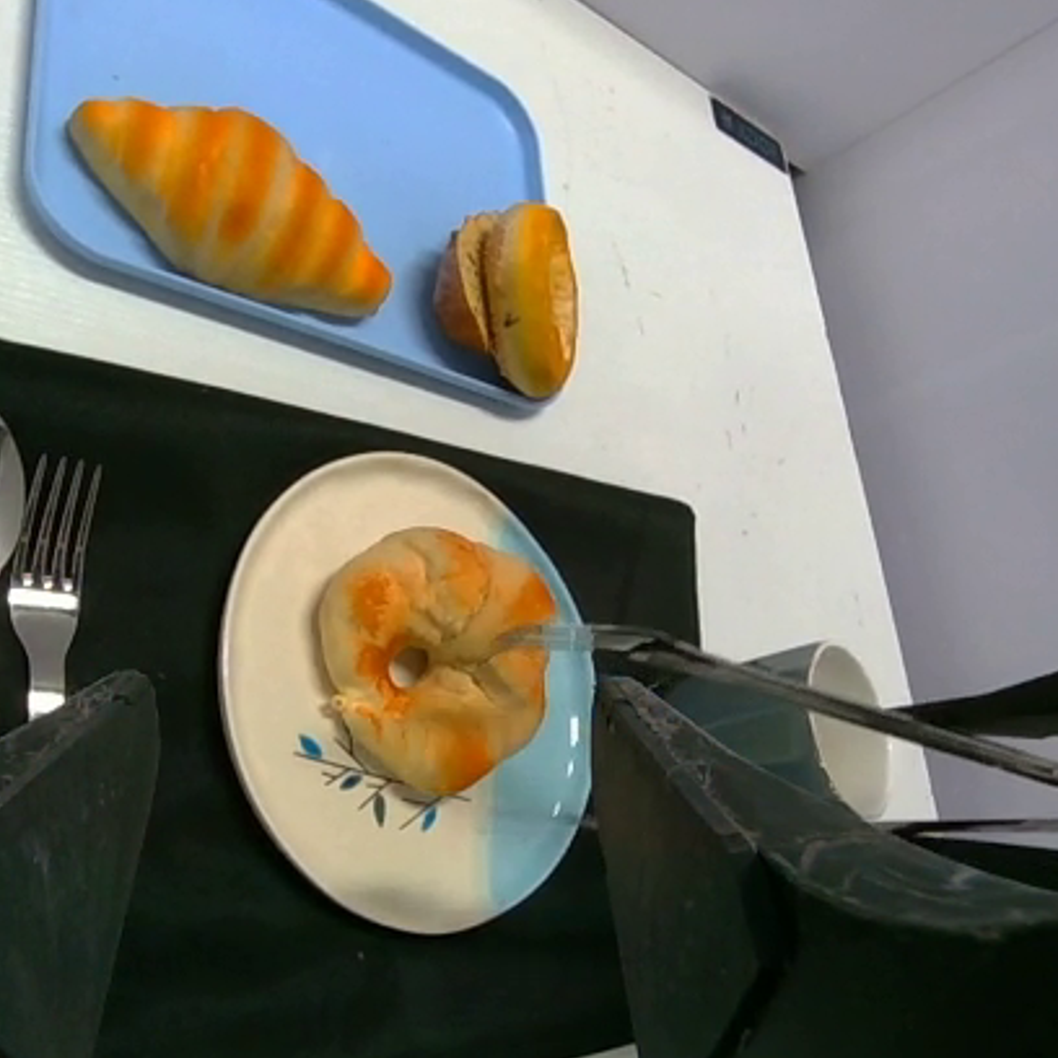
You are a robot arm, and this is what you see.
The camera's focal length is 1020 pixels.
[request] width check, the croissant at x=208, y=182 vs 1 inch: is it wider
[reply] yes
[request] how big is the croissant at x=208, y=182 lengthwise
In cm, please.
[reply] roughly 12.4 centimeters
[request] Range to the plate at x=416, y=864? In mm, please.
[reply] roughly 424 millimeters
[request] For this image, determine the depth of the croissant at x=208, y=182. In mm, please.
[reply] roughly 409 millimeters
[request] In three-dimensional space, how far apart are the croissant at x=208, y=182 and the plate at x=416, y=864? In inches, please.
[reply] roughly 11.5 inches
